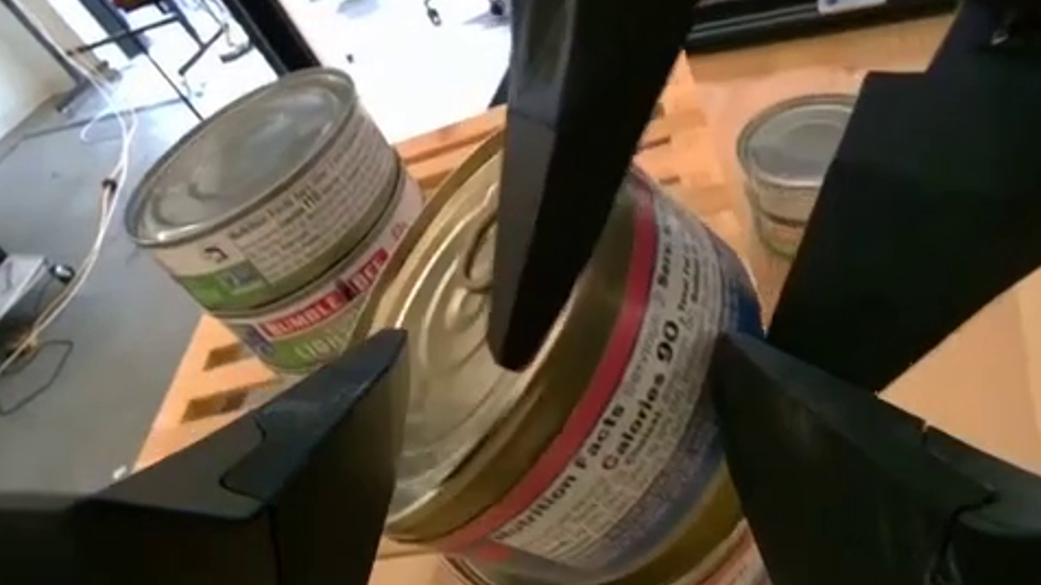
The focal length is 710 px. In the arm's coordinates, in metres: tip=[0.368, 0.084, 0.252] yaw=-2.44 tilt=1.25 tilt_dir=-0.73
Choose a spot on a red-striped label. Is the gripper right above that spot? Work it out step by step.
Red-striped label: at (625, 385)
Spot straight below the gripper: (564, 363)
Gap right in the image ≈ 0.009 m
Gap up in the image ≈ -0.008 m
Image right, in the arm's axes = (cos(yaw), sin(yaw)) = (cos(-2.44), sin(-2.44)) = (-0.764, -0.645)
Image up, in the arm's axes = (-sin(yaw), cos(yaw)) = (0.645, -0.764)
Move = gap right * image right + gap up * image up = 0.009 * (-0.764, -0.645) + (-0.008) * (0.645, -0.764) = (-0.012, 0.000) m
New position = tip + move = (0.368, 0.084) + (-0.012, 0.000) = (0.356, 0.084) m
Length of the move = sqrt((-0.012)^2 + 0.000^2) = 0.012 m
Lined up (within 0.02 m)? 0.012 < 0.02, so yes
